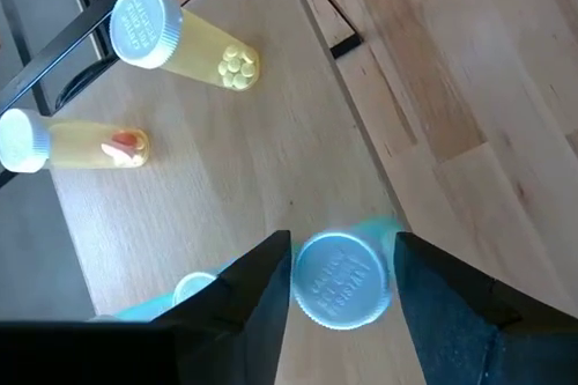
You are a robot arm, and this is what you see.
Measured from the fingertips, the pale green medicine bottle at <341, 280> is 0.4 inches away.
